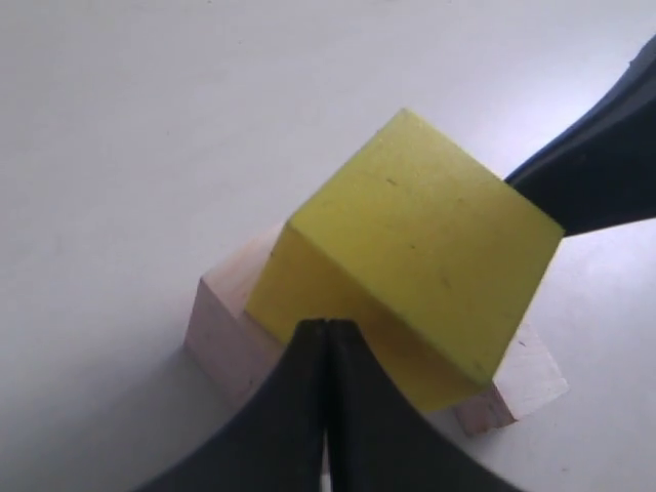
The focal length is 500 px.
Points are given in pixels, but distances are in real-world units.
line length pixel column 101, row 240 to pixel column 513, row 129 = 304 millimeters.
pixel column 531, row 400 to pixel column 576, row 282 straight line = 130 millimeters.
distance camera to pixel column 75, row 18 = 309 millimeters.
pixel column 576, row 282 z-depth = 333 millimeters.
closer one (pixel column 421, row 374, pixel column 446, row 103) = Pixel column 421, row 374.
